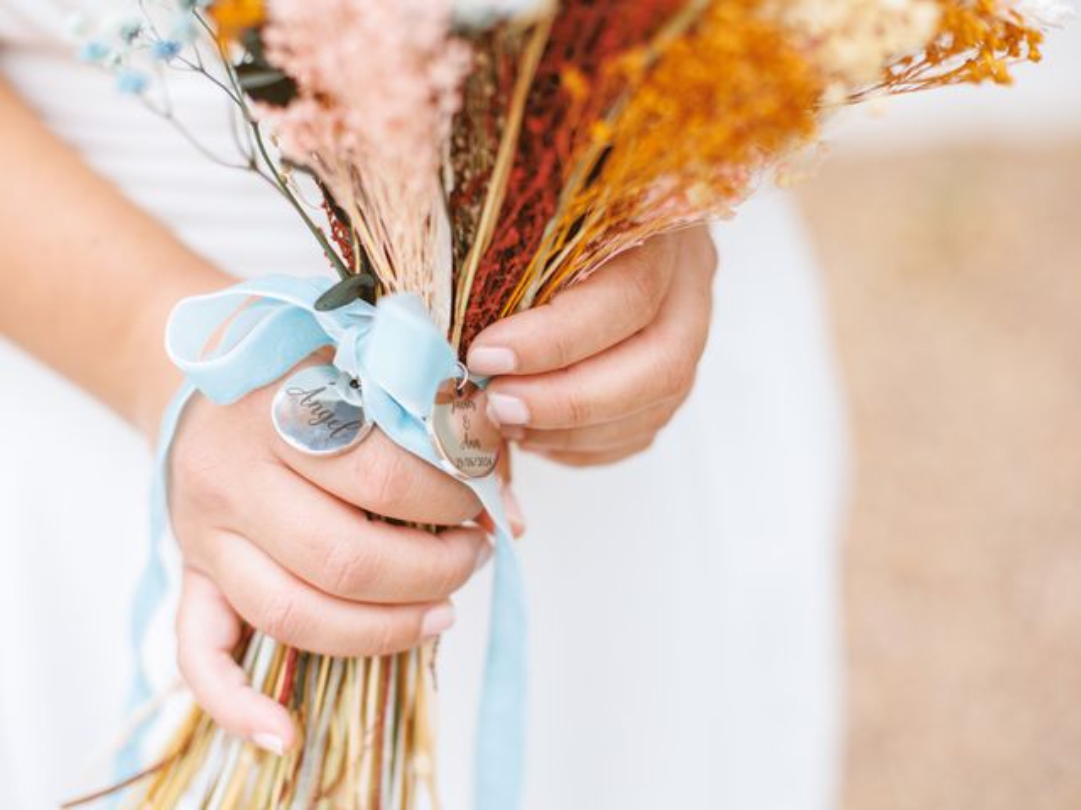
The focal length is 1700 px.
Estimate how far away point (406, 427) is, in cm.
40.2
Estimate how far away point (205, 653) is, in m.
0.439
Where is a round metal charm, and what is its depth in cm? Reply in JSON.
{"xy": [465, 429], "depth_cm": 40.8}
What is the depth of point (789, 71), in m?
0.324
